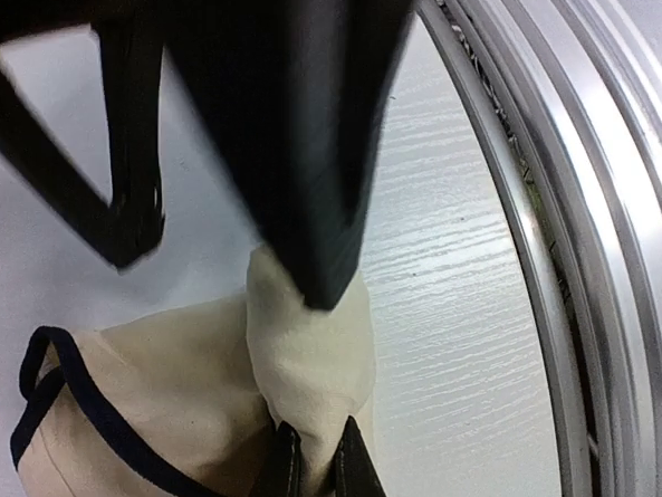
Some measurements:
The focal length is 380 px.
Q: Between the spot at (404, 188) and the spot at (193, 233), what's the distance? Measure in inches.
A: 3.0
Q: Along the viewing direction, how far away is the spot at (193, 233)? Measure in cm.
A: 12.9
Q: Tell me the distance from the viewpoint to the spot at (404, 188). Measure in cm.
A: 13.0
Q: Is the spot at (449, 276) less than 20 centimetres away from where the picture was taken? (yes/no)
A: Yes.
